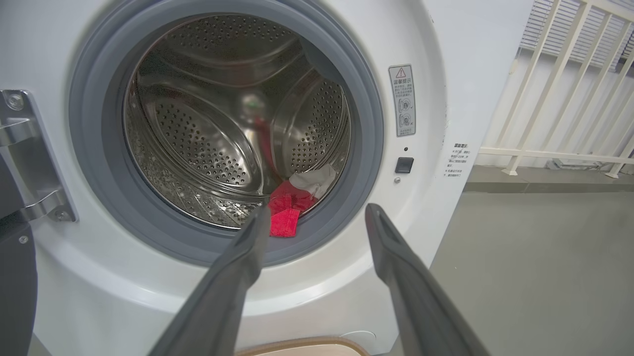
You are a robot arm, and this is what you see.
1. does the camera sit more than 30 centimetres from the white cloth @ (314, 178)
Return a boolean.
True
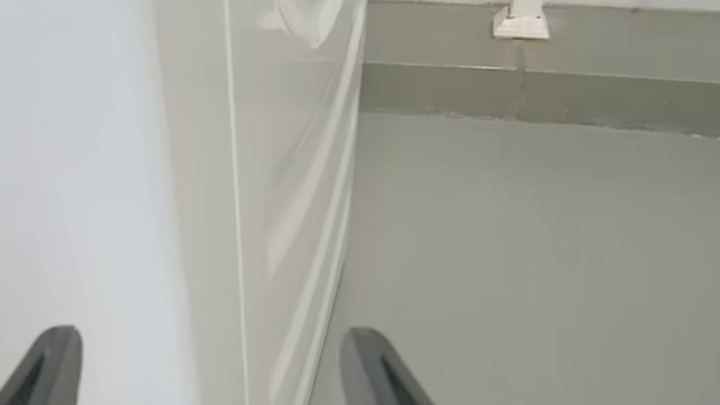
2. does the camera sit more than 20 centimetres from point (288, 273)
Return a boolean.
True
